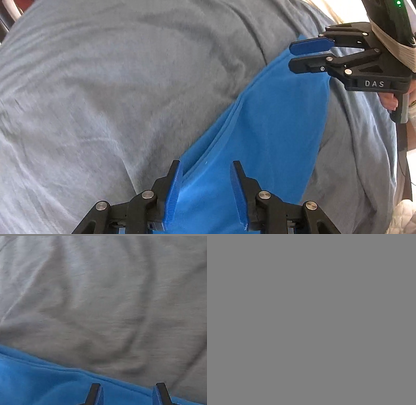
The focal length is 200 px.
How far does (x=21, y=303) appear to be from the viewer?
29.6 centimetres

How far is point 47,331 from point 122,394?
128mm

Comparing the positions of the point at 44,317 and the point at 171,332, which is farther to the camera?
the point at 44,317

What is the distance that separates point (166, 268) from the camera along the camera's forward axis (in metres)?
0.257

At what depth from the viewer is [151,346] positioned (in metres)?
0.206

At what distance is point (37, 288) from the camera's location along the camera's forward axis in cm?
30.4

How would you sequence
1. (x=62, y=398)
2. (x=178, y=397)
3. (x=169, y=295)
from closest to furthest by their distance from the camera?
(x=178, y=397)
(x=62, y=398)
(x=169, y=295)

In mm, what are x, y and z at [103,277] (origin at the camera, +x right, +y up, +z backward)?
(0, 62, -282)

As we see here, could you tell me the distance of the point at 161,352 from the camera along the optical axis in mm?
199

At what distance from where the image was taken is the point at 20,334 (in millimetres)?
266

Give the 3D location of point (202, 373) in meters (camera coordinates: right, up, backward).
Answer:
(0.096, -0.051, -0.174)

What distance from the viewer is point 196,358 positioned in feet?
0.598

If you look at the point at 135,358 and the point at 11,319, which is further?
the point at 11,319

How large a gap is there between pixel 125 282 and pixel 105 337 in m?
0.083

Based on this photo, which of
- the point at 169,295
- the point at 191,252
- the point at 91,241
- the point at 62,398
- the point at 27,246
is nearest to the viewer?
the point at 62,398

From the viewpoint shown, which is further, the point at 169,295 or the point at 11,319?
the point at 11,319

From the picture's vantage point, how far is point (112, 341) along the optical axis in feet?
0.745

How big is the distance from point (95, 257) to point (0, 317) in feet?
0.591

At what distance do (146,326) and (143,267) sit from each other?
0.099m

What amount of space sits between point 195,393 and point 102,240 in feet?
0.914

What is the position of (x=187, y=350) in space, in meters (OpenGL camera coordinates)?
(0.085, -0.030, -0.189)

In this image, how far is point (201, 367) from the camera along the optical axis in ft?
0.578

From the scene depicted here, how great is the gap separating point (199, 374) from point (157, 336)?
60 mm
